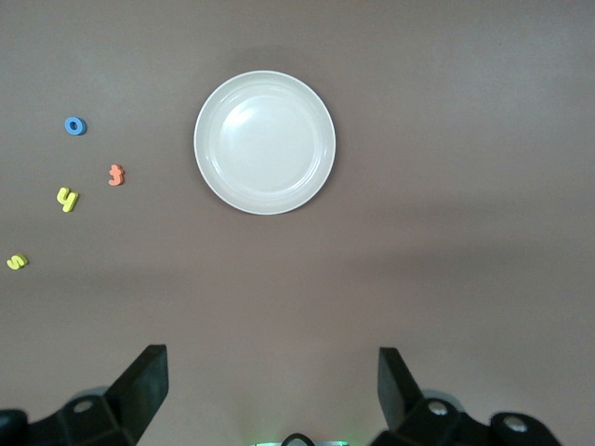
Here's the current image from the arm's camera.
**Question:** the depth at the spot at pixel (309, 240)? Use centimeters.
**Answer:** around 56.2 centimeters

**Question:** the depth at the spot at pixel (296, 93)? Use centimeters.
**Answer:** around 49.7 centimeters

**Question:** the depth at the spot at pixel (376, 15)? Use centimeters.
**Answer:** around 48.5 centimeters

